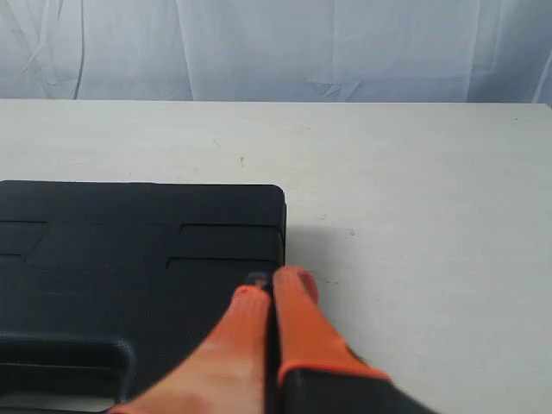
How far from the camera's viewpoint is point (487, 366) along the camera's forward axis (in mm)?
279

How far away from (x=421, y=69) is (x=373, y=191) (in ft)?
1.082

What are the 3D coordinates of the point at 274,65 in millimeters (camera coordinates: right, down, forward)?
(0, -212, 723)

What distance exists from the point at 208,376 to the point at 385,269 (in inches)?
11.97

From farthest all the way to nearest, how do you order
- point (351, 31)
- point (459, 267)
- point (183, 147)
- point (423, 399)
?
point (351, 31), point (183, 147), point (459, 267), point (423, 399)

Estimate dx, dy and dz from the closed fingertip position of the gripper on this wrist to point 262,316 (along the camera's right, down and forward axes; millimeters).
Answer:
(-2, -4, -28)

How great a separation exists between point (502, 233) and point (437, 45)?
378mm

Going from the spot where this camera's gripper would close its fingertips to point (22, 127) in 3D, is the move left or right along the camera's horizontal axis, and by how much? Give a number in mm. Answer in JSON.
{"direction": "left", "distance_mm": 351}

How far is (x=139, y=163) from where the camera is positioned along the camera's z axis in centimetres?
50.8

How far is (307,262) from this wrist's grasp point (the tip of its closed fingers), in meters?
0.245

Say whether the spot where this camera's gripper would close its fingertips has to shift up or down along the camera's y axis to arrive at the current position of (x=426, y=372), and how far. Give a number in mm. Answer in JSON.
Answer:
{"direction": "down", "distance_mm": 86}

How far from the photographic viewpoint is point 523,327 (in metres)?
0.303

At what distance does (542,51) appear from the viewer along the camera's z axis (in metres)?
0.637

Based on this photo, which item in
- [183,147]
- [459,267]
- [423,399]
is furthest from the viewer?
[183,147]

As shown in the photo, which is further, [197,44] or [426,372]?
[197,44]

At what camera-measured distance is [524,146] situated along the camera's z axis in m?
0.520

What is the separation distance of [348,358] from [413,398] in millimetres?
221

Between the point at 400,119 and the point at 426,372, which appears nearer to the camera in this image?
the point at 426,372

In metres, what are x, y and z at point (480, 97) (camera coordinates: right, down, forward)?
(0.331, -0.149, 0.689)

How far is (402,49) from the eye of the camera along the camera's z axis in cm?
67.2

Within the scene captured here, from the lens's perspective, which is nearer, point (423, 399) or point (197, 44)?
point (423, 399)

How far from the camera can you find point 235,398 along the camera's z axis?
0.208 ft

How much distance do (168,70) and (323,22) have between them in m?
0.279

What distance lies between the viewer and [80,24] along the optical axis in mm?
728

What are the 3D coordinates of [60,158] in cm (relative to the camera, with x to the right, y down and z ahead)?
(-26.1, -3.9, 52.3)

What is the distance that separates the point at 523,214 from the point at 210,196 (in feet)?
0.986

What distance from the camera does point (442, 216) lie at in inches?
16.19
